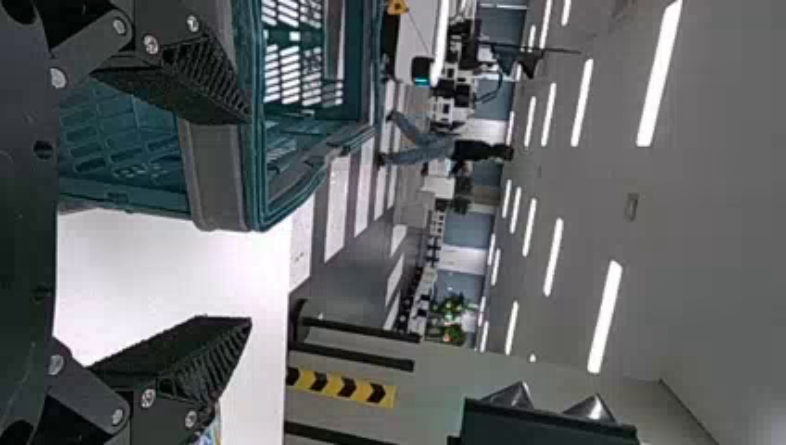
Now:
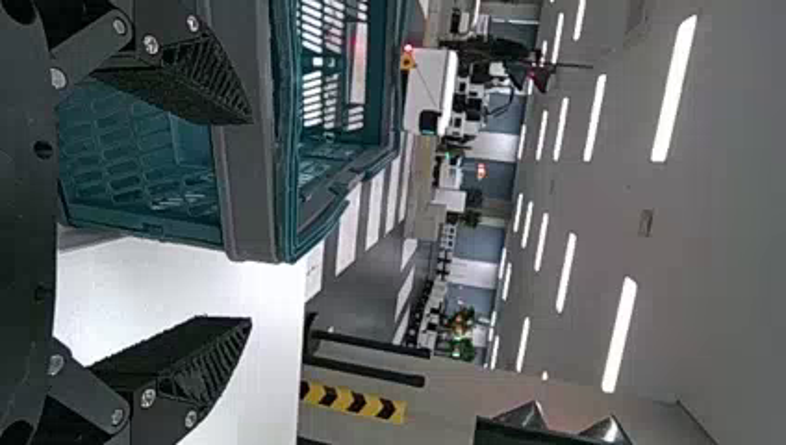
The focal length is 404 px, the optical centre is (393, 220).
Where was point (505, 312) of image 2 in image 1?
[494, 297]
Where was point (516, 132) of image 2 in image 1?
[504, 119]
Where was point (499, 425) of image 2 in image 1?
[488, 406]
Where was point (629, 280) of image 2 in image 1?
[614, 264]
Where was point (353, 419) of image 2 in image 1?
[343, 404]
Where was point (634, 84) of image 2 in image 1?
[621, 69]
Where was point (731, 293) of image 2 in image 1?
[712, 274]
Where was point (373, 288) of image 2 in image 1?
[363, 274]
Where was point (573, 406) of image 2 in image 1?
[560, 387]
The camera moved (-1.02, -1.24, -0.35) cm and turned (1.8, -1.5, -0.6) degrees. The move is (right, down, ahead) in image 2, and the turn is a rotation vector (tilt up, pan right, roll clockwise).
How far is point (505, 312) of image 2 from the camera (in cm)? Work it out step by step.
In image 1: (494, 297)
Lens distortion: small
With the camera's turn undone = (494, 297) rotated by (-1.8, 1.5, 0.6) degrees = (505, 312)
Shift in x = 505 - 505 = 0 px, too small to triangulate
Depth ≈ 1073.3 cm
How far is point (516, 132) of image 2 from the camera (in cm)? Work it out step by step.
In image 1: (504, 119)
Lens distortion: small
With the camera's turn undone = (504, 119) rotated by (-1.8, 1.5, 0.6) degrees = (516, 133)
Shift in y = 133 - 132 = 1 px, too small to triangulate
Depth ≈ 1124.3 cm
